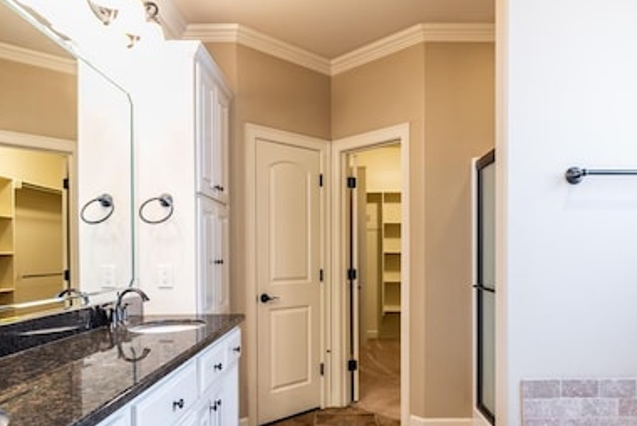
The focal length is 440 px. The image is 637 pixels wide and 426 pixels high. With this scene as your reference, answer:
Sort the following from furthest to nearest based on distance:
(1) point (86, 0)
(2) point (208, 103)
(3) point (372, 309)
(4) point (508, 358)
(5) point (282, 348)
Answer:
(3) point (372, 309) → (5) point (282, 348) → (2) point (208, 103) → (1) point (86, 0) → (4) point (508, 358)

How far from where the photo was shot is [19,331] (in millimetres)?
1437

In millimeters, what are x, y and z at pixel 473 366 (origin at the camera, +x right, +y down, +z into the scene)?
(985, 977, 2660)

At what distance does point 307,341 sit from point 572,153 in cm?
217

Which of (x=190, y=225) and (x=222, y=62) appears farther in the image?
(x=222, y=62)

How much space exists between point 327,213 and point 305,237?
0.25 m

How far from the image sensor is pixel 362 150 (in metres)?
3.35

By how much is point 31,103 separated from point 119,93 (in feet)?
2.11

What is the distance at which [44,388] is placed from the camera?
1029mm

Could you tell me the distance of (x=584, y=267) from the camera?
1601 millimetres

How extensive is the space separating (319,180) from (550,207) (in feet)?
6.31

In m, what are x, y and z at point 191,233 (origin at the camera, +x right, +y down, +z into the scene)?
(-0.62, 0.12, 2.25)

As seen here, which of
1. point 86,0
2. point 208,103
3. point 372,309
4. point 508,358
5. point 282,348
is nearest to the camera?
point 508,358

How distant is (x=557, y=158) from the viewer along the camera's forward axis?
1.65m

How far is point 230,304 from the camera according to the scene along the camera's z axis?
2.84 m

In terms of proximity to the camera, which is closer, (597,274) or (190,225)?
(597,274)

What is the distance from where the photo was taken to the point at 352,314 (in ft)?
11.1

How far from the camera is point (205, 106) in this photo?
246cm

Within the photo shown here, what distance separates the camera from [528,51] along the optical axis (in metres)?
1.69

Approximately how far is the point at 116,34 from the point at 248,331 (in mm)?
1796

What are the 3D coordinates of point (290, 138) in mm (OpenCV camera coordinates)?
(-183, -501, 3196)

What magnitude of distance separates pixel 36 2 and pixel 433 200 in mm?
2183

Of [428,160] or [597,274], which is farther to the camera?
[428,160]
